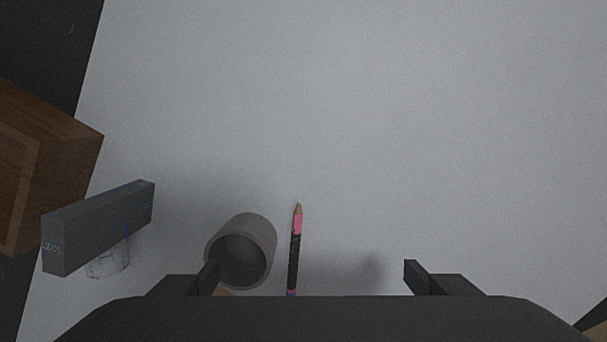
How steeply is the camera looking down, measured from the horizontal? 75 deg
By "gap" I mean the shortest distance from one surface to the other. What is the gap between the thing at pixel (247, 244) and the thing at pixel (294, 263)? 1.0 centimeters
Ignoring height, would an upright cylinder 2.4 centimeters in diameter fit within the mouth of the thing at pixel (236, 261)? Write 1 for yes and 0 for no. 1
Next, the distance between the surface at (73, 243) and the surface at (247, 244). 9.5 centimeters
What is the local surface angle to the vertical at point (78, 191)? 0 deg
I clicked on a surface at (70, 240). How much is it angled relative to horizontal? 90 deg
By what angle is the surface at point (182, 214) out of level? 0 deg
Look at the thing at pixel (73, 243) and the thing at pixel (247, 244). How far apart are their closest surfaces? 5.6 centimeters
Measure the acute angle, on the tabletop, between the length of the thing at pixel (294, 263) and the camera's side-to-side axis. 85 deg
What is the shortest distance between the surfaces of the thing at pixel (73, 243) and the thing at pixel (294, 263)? 10.4 centimeters
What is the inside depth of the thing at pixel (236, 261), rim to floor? 2.5 centimeters
